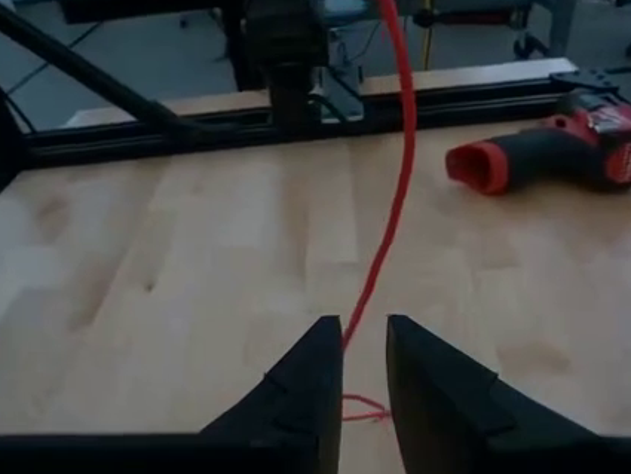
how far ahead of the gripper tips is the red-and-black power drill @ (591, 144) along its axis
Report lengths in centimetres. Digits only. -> 33
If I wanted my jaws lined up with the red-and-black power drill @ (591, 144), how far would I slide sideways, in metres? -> right 0.23
